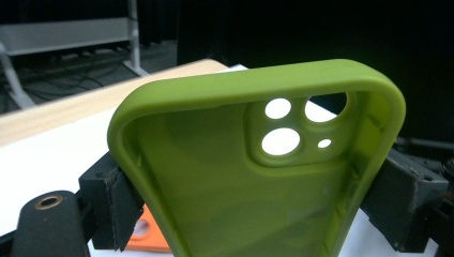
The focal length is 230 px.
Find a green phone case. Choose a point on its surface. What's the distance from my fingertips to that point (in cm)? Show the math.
Where the fingertips would meet: pixel (246, 144), depth ≈ 11.4 cm
Green phone case: pixel (257, 177), depth ≈ 7.9 cm
Forward = object depth − fingertip depth = 7.9 − 11.4 = -3.5 cm
Right of the fingertips ≈ 0.1 cm
Down from the fingertips ≈ 0.9 cm
Straight-line distance = √(forward² + right² + down²) = √((-3.5)² + 0.1² + 0.9²) = 3.6 cm
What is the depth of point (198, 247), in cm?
10.3
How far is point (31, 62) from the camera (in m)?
1.616
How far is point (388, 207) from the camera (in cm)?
7.0
